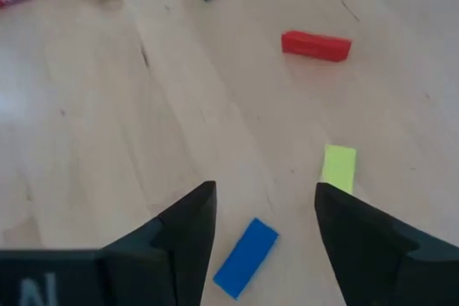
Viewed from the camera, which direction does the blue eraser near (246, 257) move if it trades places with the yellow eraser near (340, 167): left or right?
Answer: Right.
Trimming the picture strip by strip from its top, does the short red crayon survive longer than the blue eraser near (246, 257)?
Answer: No.
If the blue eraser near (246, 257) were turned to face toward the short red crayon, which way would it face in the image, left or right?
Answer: Right.
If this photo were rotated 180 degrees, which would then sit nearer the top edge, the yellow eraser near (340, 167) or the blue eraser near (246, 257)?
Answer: The blue eraser.
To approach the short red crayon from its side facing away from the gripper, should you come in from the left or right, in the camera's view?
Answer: Right.
